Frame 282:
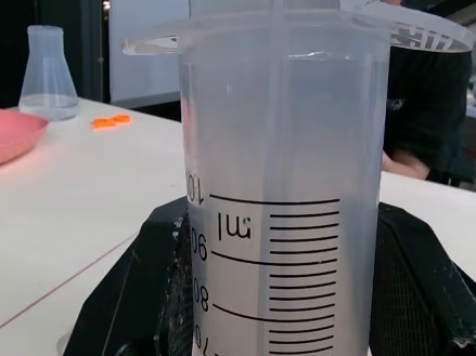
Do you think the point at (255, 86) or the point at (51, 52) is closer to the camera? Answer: the point at (255, 86)
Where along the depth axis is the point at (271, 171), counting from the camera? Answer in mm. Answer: 71 millimeters
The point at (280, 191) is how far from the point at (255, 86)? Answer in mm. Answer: 18 millimeters
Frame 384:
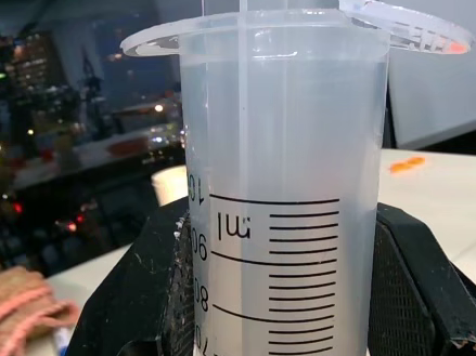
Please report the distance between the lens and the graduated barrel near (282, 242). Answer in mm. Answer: 73 millimeters
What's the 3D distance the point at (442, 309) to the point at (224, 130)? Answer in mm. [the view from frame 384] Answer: 44 millimeters
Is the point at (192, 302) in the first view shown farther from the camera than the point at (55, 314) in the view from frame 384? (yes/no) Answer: no
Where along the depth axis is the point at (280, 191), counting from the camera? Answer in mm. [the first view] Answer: 71 millimeters
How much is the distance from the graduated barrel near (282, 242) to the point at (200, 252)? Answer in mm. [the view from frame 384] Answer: 17 millimeters
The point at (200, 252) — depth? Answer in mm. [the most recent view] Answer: 81 millimeters
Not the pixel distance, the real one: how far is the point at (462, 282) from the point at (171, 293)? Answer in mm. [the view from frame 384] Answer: 46 millimeters
